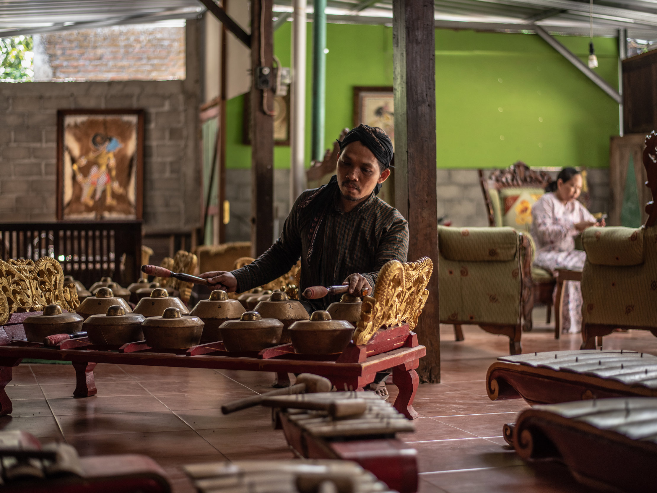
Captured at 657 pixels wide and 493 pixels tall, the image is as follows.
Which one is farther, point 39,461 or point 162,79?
point 162,79

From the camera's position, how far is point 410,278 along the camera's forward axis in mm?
2708

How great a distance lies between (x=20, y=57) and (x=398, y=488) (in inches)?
390

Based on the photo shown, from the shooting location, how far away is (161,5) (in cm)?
887

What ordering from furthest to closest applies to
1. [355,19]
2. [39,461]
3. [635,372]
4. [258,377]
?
1. [355,19]
2. [258,377]
3. [635,372]
4. [39,461]

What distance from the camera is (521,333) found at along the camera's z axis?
4643 millimetres

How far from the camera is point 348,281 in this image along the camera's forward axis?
8.65ft

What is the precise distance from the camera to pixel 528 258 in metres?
5.01

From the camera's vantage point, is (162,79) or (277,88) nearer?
(277,88)

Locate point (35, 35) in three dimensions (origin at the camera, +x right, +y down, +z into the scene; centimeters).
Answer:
(-400, -289, 984)

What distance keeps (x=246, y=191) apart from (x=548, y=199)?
13.1ft

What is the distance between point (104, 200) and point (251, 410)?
719 cm

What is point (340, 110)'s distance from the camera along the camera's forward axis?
30.4 ft

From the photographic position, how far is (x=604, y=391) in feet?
7.04

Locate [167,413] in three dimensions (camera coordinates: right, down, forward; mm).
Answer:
(-667, 689, 2972)

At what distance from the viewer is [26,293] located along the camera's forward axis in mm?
3183

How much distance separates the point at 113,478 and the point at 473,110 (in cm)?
888

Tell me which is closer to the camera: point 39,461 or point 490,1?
point 39,461

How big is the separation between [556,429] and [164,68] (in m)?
9.01

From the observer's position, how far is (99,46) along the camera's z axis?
9.81 metres

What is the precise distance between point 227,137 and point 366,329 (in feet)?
22.8

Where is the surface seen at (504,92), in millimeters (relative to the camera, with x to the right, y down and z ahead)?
(2396, -2090, 9732)

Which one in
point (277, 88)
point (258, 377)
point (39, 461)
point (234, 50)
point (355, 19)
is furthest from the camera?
point (355, 19)
